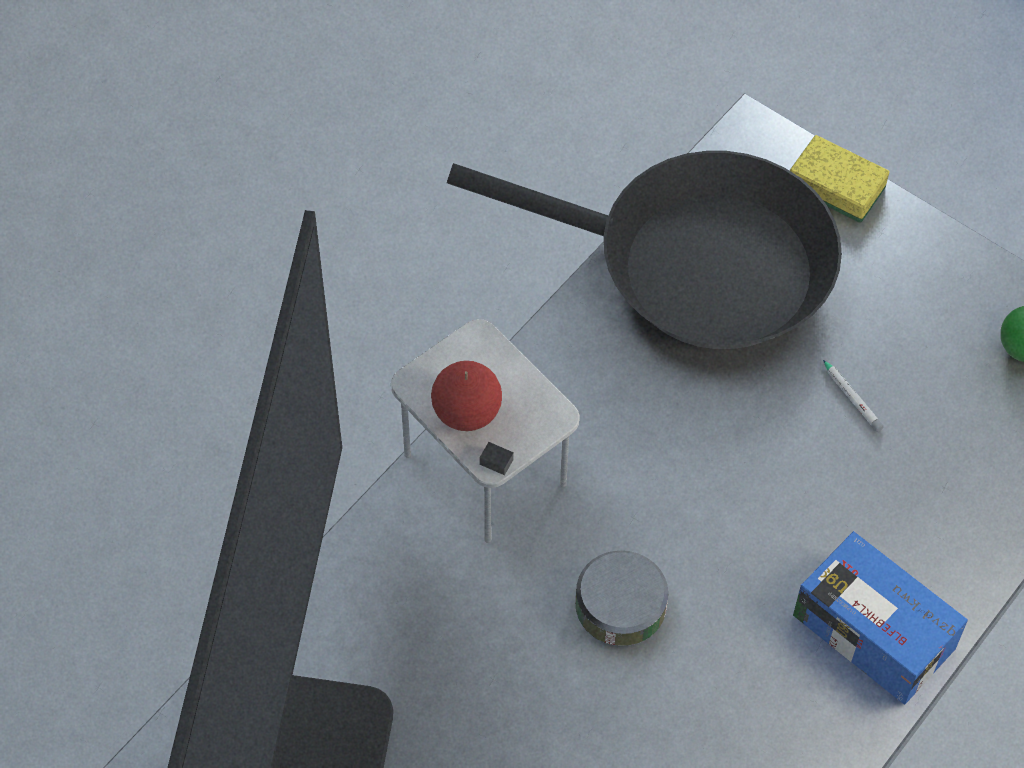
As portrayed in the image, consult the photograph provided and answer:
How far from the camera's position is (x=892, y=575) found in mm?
2009

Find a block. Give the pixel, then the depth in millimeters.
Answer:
[496,458], 1980 millimeters

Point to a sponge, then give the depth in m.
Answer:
[841, 177], 2.292 m

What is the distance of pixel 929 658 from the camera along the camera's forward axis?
196.6 cm

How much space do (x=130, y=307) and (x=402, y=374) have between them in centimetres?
111.5

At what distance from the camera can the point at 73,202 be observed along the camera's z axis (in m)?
3.161

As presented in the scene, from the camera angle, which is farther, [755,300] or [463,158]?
[463,158]

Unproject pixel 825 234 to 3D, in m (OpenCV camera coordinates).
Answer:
(0.319, -0.152, 2.248)

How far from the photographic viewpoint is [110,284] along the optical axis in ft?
10.126

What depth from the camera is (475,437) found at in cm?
200.6

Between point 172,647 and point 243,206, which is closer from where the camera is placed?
point 172,647

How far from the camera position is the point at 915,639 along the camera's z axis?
6.482 feet

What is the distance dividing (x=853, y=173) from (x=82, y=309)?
122.8 cm

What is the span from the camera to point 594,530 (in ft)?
6.903

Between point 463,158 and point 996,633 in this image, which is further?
point 463,158

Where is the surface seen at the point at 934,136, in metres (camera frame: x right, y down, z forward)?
(0.618, -0.362, 3.234)

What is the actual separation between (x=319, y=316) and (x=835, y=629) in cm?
57.2

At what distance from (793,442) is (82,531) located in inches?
43.85

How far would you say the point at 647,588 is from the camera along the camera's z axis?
2.033 metres
